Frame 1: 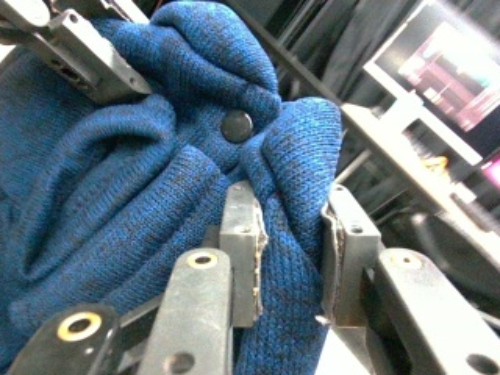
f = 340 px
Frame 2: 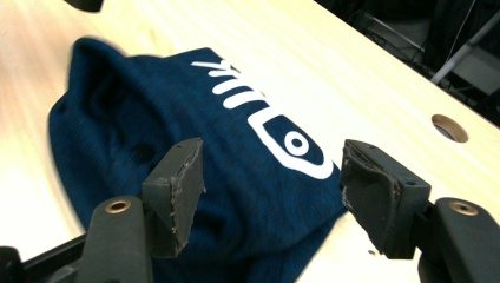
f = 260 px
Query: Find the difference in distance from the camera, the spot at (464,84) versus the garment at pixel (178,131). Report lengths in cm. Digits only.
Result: 130.9
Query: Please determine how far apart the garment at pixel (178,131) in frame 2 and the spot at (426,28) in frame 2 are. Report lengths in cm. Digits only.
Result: 222.1
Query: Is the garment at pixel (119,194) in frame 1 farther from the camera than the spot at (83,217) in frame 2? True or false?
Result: false
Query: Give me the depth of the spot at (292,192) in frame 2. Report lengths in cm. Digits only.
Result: 16.7
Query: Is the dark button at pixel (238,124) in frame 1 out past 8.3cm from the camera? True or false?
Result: true
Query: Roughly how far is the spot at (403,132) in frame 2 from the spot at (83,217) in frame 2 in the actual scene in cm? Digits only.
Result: 33.1
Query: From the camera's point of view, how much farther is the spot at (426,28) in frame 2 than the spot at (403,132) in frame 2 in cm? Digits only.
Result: 148.5
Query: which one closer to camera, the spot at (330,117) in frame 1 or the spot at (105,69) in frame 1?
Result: spot at (330,117) in frame 1
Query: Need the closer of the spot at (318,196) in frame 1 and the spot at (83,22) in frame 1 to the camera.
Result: spot at (318,196) in frame 1
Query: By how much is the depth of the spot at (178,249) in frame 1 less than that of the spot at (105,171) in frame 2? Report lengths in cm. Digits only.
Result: 6.4
